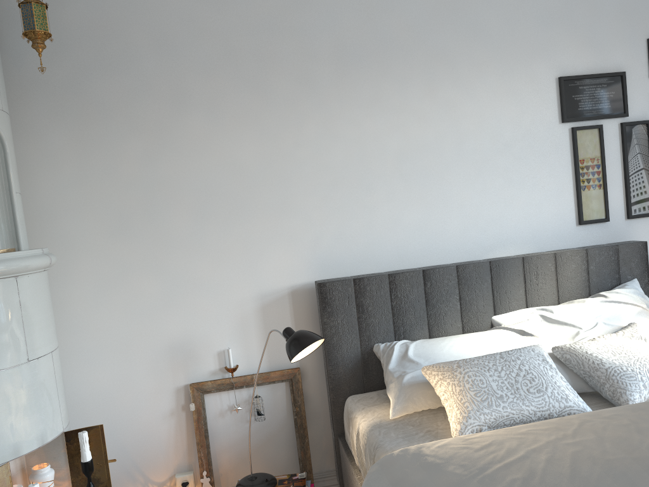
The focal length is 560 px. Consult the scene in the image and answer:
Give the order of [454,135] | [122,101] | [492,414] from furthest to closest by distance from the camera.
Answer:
[454,135], [122,101], [492,414]

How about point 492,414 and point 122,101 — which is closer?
point 492,414

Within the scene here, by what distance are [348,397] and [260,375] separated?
1.45ft

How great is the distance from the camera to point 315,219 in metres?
2.72

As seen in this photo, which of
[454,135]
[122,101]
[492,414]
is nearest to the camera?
[492,414]

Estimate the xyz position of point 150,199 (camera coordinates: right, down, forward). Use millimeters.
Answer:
(-807, -252, 2608)

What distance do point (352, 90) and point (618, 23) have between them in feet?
4.76

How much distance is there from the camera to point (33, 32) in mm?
2169

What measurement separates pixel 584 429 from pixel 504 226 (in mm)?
1330

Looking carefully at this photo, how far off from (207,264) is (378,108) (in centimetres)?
112

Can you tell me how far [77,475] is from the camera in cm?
221

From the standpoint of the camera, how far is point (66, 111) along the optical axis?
253 cm

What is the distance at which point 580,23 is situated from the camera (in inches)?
113

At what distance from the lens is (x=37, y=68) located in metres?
2.51

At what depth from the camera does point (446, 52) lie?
109 inches

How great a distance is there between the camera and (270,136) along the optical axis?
8.77 feet

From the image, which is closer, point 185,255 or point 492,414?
point 492,414

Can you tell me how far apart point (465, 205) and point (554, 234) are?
51 cm

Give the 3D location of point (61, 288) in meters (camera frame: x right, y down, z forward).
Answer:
(-1.20, 0.16, 2.57)

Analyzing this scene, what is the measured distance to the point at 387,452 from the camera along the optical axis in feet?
6.34

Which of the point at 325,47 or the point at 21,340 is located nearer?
the point at 21,340

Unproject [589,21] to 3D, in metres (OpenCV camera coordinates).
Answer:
(1.36, -1.19, 2.88)

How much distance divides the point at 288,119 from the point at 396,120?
1.74 ft
